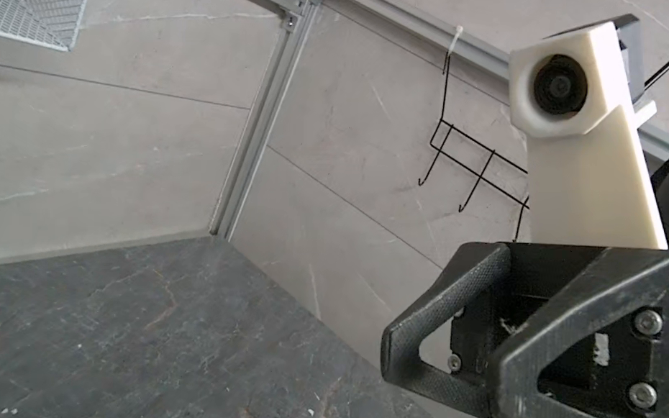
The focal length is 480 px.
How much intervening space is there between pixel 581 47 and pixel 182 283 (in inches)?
26.83

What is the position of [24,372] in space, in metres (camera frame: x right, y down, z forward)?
(-0.317, 0.158, 0.496)

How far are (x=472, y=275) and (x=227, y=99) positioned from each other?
74.0cm

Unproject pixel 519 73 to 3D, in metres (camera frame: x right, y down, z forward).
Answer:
(0.070, -0.047, 0.184)

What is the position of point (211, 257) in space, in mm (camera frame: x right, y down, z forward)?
(-214, 82, 853)

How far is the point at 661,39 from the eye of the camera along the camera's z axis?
24.18 inches

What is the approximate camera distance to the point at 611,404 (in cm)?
14.3

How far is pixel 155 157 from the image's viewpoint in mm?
779

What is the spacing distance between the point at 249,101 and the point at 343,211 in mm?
248

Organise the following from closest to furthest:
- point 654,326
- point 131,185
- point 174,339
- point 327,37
1. point 654,326
2. point 174,339
3. point 131,185
4. point 327,37

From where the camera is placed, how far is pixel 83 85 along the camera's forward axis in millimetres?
636

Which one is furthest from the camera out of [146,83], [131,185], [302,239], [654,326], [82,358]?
[302,239]

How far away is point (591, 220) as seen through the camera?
0.18 meters

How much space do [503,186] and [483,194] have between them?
0.03m

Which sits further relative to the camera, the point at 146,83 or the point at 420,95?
the point at 420,95

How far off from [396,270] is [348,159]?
0.655 feet

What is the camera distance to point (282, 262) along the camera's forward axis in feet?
3.08

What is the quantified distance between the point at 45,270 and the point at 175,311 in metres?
0.17

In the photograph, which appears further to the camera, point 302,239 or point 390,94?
point 302,239

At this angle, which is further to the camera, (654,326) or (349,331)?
(349,331)

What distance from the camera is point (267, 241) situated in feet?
3.12

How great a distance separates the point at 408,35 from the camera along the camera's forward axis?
2.576 feet

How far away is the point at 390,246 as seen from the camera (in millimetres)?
822
